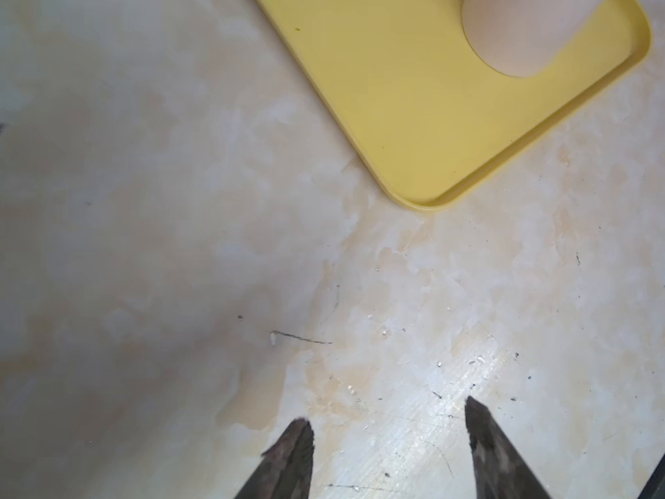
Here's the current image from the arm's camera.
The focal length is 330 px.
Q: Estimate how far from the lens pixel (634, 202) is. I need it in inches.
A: Approximately 8.7 inches.
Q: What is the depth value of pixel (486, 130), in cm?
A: Approximately 22.1 centimetres.
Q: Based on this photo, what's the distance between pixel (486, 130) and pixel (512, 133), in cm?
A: Approximately 2.1 centimetres.
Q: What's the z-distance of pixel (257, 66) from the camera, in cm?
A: Approximately 22.3 centimetres.
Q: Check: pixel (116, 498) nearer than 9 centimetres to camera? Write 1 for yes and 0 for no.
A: 0
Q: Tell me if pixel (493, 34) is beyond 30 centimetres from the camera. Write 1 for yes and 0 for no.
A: 0
